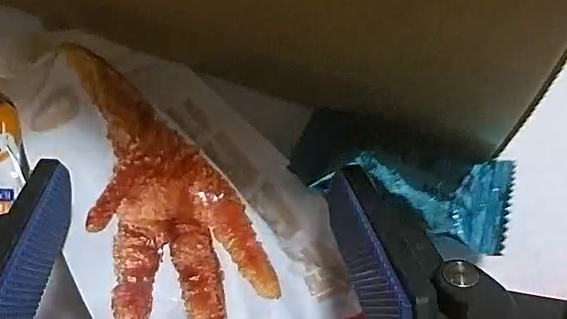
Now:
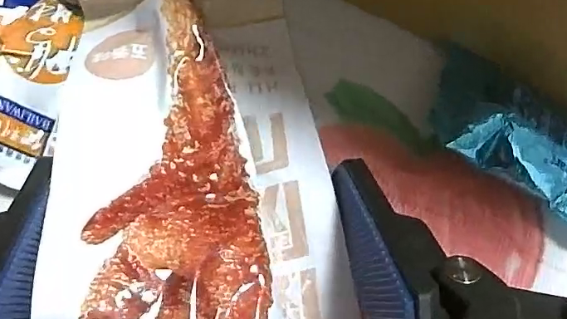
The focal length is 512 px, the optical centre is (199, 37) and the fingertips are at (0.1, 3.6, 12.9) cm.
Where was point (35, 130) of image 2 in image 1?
[1, 202]
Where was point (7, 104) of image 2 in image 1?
out of view
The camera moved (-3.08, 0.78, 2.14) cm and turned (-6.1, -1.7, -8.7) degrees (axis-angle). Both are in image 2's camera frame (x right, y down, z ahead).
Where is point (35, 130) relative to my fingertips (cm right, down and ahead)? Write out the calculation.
Match in image 1: (1, 202)
Lens distortion: too large to triangulate
Depth by eye ≈ 12.7 cm
Right of the camera ≈ -4.3 cm
Down from the camera ≈ 2.4 cm
From the fingertips = (right, down, depth) − fingertips = (-4.3, 2.4, 12.7) − (0.1, 3.6, 12.9) = (-4.4, -1.2, -0.2) cm
Between the fingers? maybe
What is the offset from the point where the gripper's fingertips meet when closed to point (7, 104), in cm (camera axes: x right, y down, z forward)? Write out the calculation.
Match in image 1: out of view, so can't triangulate
Depth by eye ≈ 12.8 cm
Right of the camera ≈ -5.1 cm
Down from the camera ≈ 1.8 cm
From the fingertips = (right, down, depth) − fingertips = (-5.1, 1.8, 12.8) − (0.1, 3.6, 12.9) = (-5.2, -1.8, -0.1) cm
Between the fingers? no
